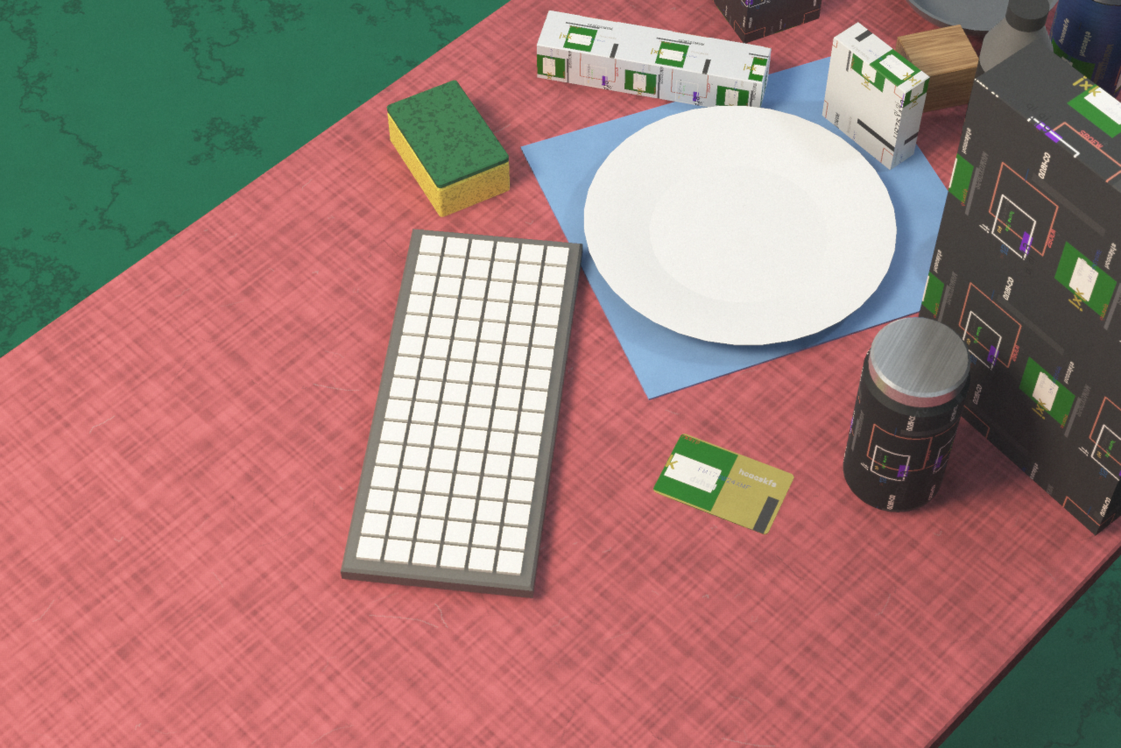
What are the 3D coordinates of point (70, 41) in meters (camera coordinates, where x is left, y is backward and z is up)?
(0.735, -2.939, 0.499)

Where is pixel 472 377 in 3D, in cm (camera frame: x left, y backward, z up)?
(6.3, -140.3, -0.3)

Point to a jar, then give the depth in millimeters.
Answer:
[906,413], 1255 millimeters

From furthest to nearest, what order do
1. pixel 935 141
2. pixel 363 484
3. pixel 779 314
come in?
1. pixel 935 141
2. pixel 779 314
3. pixel 363 484

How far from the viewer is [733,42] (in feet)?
5.136

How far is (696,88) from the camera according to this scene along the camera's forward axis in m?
1.561

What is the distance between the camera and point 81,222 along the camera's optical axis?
8.961 feet

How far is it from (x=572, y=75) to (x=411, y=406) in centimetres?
34.8

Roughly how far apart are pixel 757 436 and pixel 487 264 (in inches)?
9.54

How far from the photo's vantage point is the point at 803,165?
5.008 ft

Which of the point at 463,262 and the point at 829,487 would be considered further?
the point at 463,262

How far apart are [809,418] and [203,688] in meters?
0.463

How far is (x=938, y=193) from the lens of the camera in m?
1.522

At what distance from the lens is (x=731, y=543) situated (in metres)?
1.341

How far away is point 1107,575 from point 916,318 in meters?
1.235

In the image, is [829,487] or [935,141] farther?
[935,141]

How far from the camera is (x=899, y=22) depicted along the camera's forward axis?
1635mm

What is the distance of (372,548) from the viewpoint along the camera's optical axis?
131.7cm
